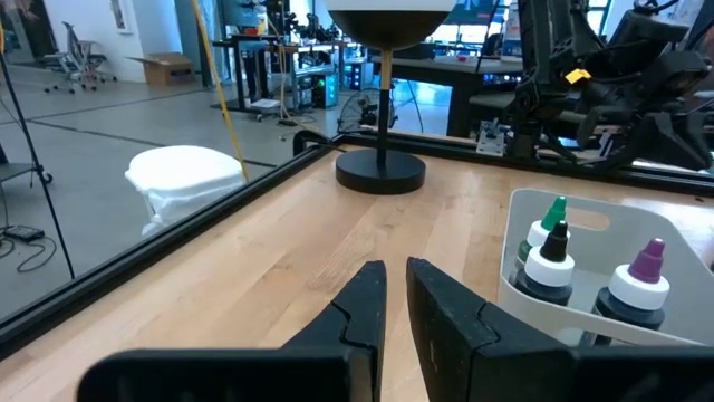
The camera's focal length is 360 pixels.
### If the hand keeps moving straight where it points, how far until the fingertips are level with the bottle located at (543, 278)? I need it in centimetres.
Approx. 11 cm.

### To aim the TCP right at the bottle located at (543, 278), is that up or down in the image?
Down.

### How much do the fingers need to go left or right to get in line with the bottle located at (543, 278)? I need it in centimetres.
Right: 11 cm.

